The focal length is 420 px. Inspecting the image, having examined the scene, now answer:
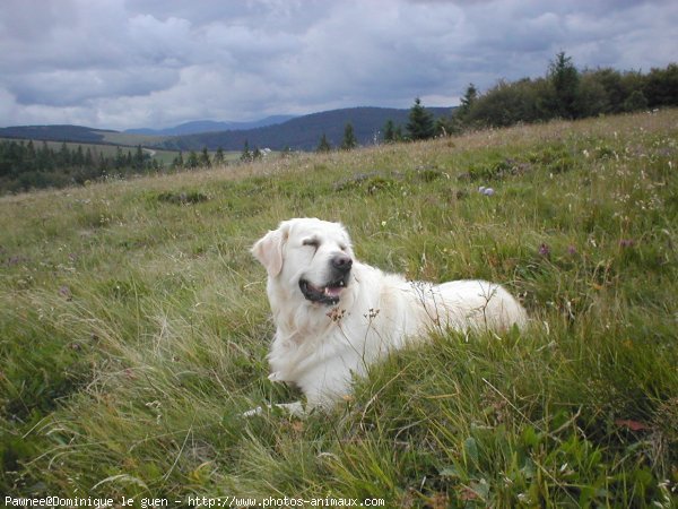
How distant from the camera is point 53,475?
2.40m

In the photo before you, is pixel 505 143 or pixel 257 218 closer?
pixel 257 218

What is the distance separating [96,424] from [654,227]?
4777mm

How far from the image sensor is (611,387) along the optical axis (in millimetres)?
1931

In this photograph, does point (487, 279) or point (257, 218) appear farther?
point (257, 218)

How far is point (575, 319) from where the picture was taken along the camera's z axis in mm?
2418

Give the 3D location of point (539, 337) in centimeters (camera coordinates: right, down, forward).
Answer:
(119, 49, 251)

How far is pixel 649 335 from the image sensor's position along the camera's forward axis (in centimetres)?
222

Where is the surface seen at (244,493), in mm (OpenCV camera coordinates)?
(-453, 1147, 2029)

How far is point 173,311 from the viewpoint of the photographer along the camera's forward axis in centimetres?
427

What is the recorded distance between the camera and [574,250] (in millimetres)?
3787

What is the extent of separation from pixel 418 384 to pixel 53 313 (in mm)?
3821

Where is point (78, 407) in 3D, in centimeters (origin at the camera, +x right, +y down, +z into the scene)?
(-186, 109, 302)

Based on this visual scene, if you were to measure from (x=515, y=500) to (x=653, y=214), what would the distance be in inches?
154

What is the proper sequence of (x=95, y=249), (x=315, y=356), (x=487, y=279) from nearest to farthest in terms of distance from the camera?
(x=315, y=356)
(x=487, y=279)
(x=95, y=249)

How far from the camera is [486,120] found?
116 feet

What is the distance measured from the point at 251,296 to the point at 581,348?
317 cm

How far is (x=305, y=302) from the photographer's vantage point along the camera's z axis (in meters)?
3.46

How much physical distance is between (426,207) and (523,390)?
4.21m

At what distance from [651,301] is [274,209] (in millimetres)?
5685

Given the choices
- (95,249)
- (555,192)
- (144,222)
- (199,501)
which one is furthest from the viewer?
(144,222)

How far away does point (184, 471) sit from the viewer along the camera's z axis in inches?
93.2

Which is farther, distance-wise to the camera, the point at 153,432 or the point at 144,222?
the point at 144,222
